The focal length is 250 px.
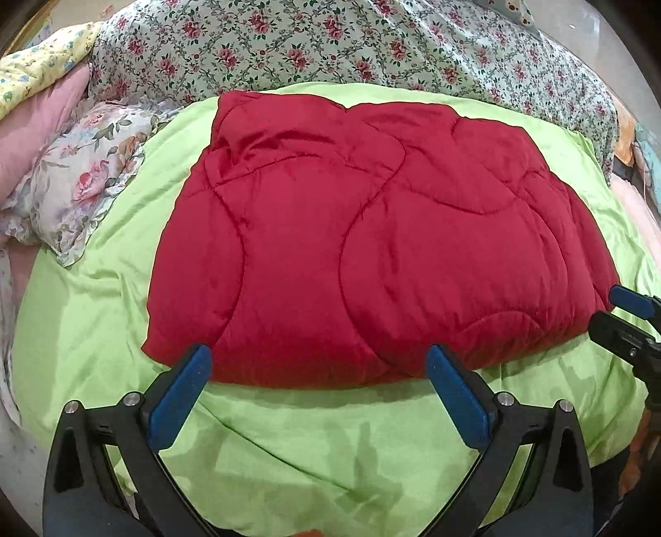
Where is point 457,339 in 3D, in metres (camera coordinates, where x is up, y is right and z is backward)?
(-0.043, 0.087, -0.138)

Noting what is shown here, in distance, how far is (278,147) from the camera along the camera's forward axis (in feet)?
0.679

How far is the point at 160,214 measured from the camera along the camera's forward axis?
12.06 inches

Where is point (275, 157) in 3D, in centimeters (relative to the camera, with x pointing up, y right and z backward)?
(9.8, -3.7, -20.2)

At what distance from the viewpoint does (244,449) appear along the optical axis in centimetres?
16.6

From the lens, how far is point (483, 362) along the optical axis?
0.156m

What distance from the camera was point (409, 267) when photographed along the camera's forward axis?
5.70 inches

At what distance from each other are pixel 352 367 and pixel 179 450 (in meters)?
0.175

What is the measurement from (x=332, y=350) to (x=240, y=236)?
3.67 inches

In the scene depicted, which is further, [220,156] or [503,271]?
[220,156]

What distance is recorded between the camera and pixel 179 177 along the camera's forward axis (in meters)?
0.344

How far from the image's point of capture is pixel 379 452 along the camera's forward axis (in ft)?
0.532

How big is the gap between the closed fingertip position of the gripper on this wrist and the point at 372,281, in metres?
0.045

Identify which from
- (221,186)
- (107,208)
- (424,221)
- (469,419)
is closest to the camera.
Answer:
(469,419)

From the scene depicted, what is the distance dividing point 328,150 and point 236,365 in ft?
0.610

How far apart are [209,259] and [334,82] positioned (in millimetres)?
505

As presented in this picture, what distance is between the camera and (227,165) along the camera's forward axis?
0.673ft

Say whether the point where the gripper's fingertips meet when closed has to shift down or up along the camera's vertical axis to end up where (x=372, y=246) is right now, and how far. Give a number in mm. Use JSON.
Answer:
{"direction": "up", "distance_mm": 50}

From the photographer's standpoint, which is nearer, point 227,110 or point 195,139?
point 227,110

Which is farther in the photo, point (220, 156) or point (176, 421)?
point (220, 156)

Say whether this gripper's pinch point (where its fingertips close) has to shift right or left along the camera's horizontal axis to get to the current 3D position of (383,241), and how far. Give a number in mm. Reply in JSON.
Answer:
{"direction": "right", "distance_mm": 41}

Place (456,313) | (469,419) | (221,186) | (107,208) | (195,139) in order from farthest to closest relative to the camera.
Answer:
(195,139), (107,208), (221,186), (456,313), (469,419)

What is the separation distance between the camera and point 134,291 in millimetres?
241

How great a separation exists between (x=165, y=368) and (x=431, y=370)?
21.6cm

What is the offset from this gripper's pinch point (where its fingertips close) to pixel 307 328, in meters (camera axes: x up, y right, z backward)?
(0.002, -0.006, -0.011)

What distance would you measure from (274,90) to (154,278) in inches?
18.38

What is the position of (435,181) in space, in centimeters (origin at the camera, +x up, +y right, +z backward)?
(7.1, 9.2, -17.7)
